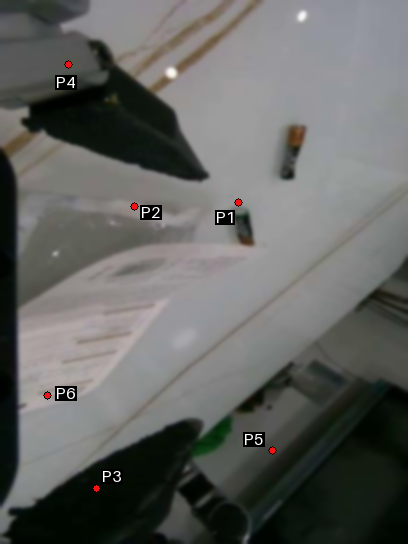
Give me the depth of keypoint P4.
6.0 centimeters.
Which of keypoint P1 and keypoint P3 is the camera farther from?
Keypoint P1.
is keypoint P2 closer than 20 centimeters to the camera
Yes.
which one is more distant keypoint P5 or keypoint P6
Keypoint P5.
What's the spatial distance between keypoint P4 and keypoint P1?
15.8 centimeters.
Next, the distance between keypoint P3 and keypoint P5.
216.5 centimeters.
